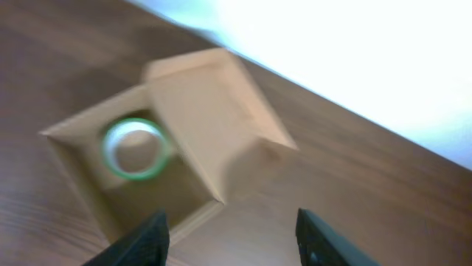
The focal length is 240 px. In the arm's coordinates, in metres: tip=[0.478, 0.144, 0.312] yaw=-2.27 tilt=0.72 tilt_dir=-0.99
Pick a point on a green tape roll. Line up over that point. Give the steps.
Green tape roll: pixel (128, 125)
Spot straight below the gripper: (187, 200)
Gap right in the picture ≈ -0.098 m
Gap up in the picture ≈ 0.111 m
Picture right, in the arm's axes = (cos(yaw), sin(yaw)) = (cos(-2.27), sin(-2.27)) = (-0.644, -0.765)
Picture up, in the arm's axes = (-sin(yaw), cos(yaw)) = (0.765, -0.644)
Move = gap right × picture right + gap up × picture up = -0.098 × (-0.644, -0.765) + 0.111 × (0.765, -0.644) = (0.148, 0.003) m
Goal = tip + move = (0.478, 0.144) + (0.148, 0.003) = (0.626, 0.147) m
Distance to move = √(0.148² + 0.003²) = 0.148 m
Lined up before moving (within 0.02 m)? 0.148 ≥ 0.02, so no
